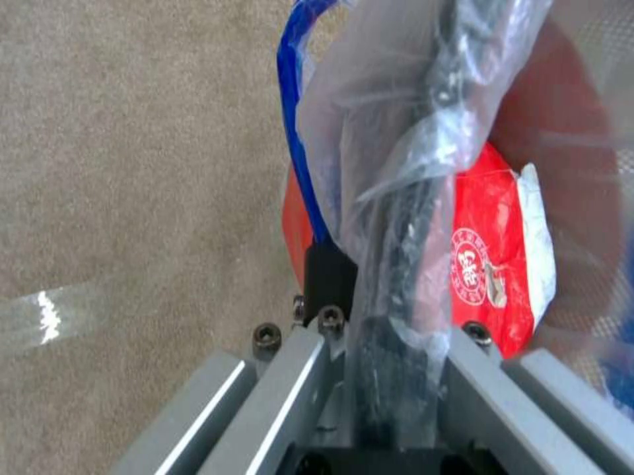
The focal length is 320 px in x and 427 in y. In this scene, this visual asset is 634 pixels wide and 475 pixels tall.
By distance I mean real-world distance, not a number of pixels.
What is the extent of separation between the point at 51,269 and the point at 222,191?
7.63 inches

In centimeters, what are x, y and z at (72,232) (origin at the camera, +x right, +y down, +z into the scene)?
(-27.2, -0.4, 35.6)

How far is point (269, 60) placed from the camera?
44.3 centimetres

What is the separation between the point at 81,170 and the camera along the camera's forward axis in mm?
365

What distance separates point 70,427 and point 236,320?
0.618 feet

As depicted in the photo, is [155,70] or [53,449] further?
[155,70]

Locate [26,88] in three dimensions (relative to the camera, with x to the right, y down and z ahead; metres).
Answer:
(-0.325, -0.125, 0.358)

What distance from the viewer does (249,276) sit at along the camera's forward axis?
40.4 centimetres

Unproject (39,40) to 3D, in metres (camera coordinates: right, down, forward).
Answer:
(-0.317, -0.170, 0.367)

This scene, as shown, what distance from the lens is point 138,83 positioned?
39.2 centimetres

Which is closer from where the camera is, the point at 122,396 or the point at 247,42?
the point at 122,396

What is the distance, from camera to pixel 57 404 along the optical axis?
1.105 feet

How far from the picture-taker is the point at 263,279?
0.41 metres

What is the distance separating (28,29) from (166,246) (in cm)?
24.0

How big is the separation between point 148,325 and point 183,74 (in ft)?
0.78

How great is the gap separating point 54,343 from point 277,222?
262 mm

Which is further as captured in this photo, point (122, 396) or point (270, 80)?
point (270, 80)

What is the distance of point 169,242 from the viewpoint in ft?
1.26

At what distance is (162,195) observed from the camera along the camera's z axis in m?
0.39

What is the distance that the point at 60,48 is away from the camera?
37.2 centimetres

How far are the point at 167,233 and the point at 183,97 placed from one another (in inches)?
5.14
